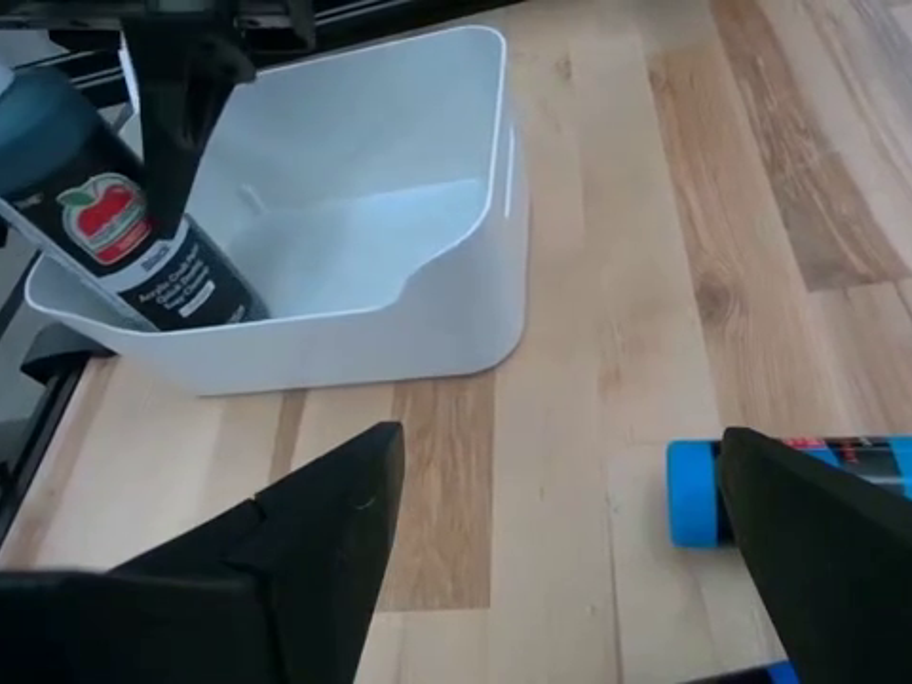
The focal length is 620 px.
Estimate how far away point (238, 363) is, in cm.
26.8
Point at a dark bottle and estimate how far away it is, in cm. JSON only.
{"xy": [21, 143], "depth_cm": 18.7}
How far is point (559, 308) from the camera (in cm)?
27.6
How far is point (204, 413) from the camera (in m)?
0.293
